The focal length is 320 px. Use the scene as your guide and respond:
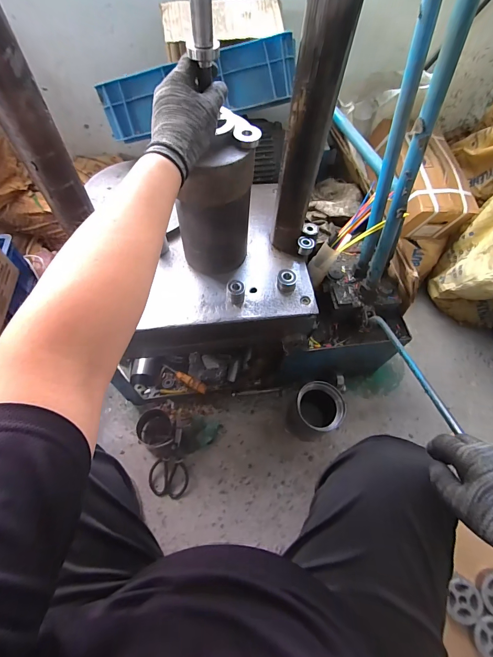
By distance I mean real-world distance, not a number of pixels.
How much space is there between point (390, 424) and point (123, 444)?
0.775 m

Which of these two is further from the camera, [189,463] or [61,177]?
[189,463]

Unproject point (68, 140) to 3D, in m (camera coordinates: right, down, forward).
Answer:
(-0.587, -0.622, 0.997)

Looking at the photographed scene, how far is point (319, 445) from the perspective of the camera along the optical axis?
0.941m

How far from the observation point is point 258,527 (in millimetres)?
847

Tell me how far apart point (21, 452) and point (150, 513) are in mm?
771

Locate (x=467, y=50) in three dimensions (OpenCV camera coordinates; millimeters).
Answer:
(689, -871, 932)

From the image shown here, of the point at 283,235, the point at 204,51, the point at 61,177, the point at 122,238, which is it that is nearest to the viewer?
the point at 122,238

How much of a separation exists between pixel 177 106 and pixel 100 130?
2.877 ft

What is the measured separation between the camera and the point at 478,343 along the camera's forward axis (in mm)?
1125

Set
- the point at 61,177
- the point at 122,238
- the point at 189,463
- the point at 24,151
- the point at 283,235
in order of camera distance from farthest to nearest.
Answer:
the point at 189,463, the point at 283,235, the point at 61,177, the point at 24,151, the point at 122,238

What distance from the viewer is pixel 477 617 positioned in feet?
2.378

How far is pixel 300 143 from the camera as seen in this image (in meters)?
0.471

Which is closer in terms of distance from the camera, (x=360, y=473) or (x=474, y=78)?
(x=360, y=473)

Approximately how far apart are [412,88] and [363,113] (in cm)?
70.5

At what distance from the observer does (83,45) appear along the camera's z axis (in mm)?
789

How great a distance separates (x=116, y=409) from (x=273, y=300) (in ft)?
2.024

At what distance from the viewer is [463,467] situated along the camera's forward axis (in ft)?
1.168

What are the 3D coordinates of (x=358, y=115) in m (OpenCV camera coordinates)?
(0.388, -0.748, 1.059)

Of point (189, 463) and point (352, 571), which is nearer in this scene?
point (352, 571)

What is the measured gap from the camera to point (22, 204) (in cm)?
96.6

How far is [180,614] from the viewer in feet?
0.995

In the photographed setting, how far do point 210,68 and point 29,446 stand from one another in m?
0.448
